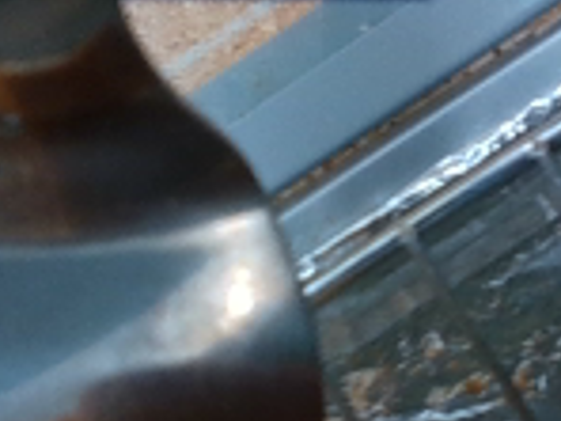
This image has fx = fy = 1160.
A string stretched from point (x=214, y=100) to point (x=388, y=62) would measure 3.0 cm.
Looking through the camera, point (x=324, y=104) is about 19.7 cm away.
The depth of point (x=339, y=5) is 19.8 cm.
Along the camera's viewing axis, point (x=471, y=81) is 18.8 cm out.
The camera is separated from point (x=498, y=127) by 18.2 cm.
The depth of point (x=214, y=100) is 19.8 cm.
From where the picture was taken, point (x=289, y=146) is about 19.7 cm away.
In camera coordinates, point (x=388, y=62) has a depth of 19.6 cm.
